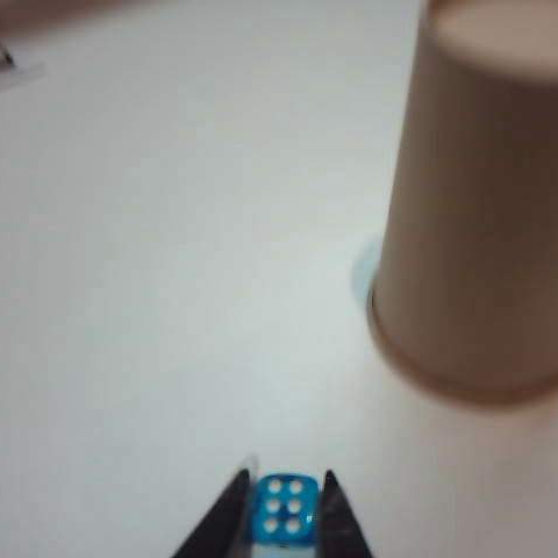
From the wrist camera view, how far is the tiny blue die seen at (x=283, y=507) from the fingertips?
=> 0.3 centimeters
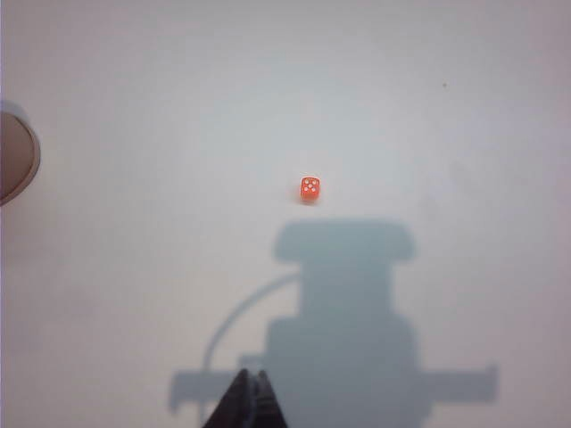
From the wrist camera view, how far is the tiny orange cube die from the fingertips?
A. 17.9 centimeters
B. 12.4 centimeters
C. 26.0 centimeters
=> A.
